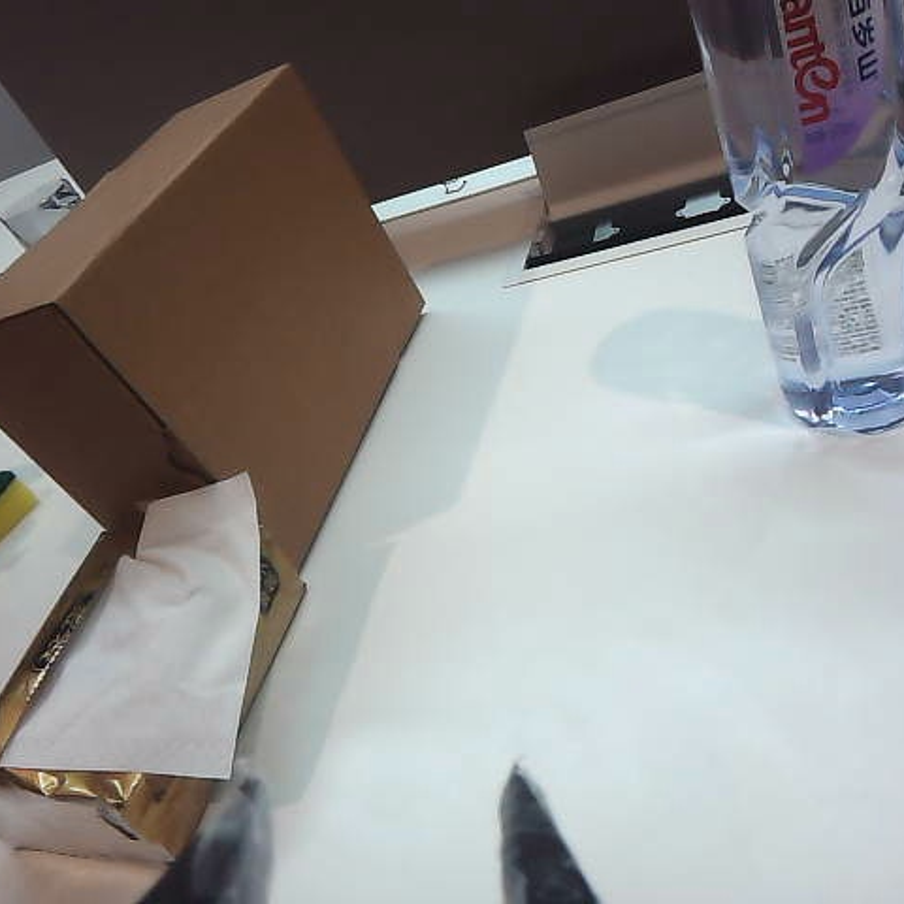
If only the bottle at (807, 74) can be moved, which way, right or left, should it go in the camera image to line up with the gripper?
Left

When the bottle at (807, 74) is dragged toward the photo's centre, which side of it trails, left or right?
Right

